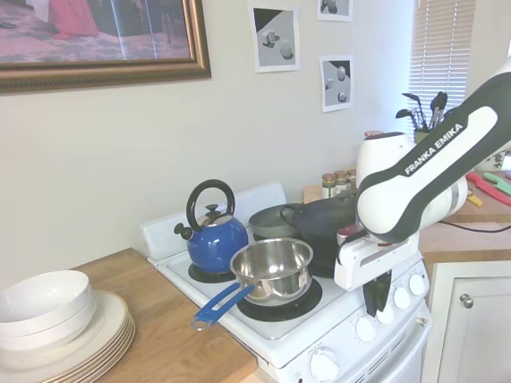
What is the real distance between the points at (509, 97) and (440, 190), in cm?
11.5
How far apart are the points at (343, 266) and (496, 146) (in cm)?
30.4
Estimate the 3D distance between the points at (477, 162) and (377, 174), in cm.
12.3
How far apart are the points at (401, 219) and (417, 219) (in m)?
0.02
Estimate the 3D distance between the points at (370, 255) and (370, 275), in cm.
3.8
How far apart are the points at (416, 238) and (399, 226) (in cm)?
25.4
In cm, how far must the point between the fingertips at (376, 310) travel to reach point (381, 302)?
2.2
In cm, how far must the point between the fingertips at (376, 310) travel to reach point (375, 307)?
3.0
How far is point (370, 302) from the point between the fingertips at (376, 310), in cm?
3.5
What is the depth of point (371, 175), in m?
0.48
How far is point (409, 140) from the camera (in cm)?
54.8
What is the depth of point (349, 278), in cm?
58.9
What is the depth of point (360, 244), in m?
0.60
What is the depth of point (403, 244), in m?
0.66
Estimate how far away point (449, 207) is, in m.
0.49
